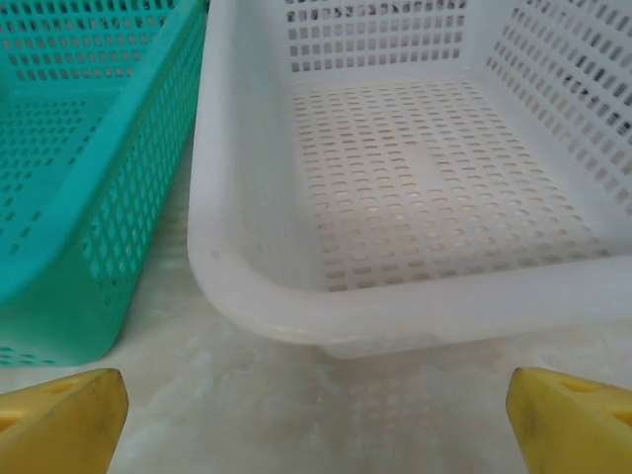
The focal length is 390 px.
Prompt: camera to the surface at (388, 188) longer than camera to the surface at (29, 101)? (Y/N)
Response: N

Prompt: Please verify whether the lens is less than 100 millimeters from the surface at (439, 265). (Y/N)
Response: N

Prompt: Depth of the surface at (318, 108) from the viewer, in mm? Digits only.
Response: 338

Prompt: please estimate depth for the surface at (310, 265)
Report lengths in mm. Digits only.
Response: 224

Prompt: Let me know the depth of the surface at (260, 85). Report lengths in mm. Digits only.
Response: 248

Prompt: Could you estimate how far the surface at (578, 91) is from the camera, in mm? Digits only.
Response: 270

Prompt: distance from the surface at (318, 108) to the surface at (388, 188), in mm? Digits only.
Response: 115

